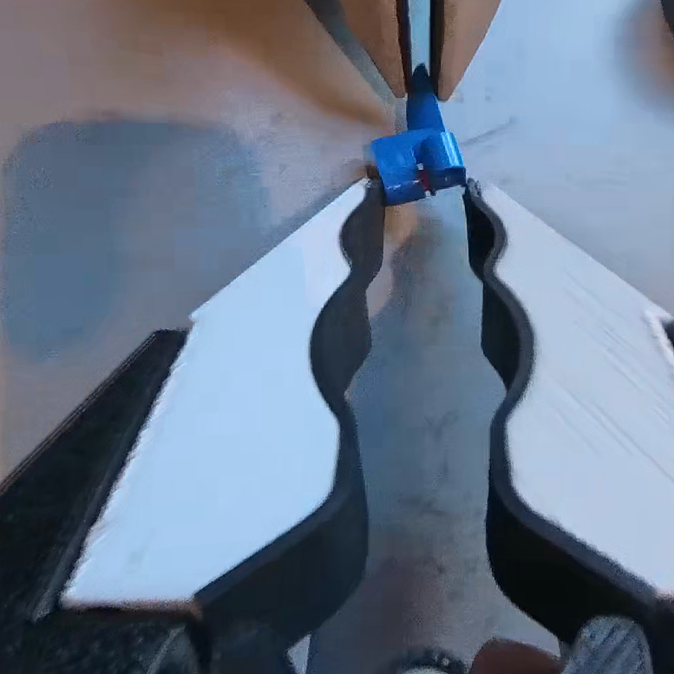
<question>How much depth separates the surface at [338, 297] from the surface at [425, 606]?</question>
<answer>about 4.3 centimeters</answer>
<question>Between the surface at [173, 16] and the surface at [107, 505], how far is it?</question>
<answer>about 11.2 centimeters</answer>
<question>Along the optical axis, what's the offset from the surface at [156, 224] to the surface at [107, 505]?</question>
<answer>about -6.5 centimeters</answer>
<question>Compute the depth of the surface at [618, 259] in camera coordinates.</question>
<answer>about 16.6 centimeters</answer>
